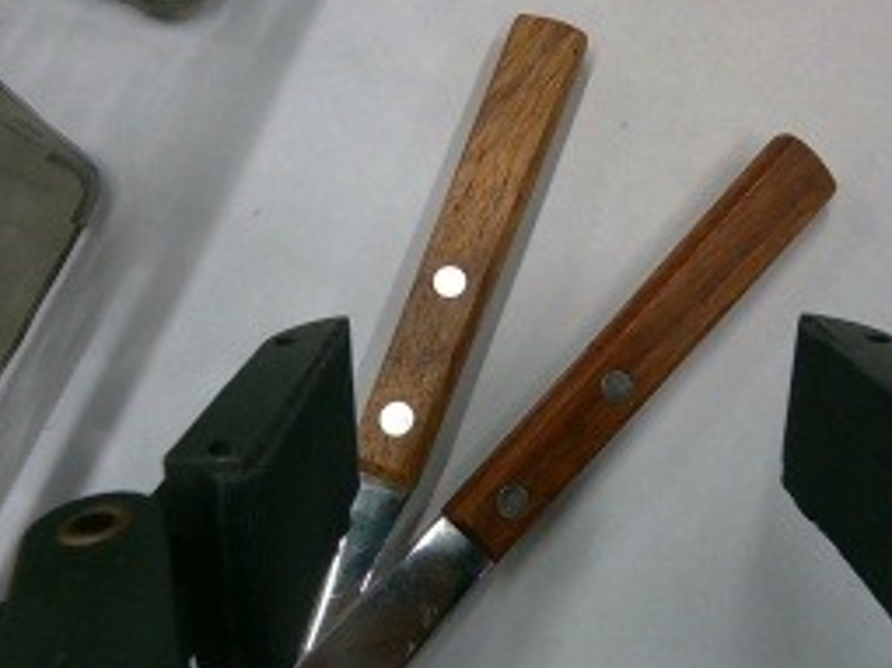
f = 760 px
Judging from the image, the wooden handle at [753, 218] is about 10 cm long.
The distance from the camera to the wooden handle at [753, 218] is 14 cm.
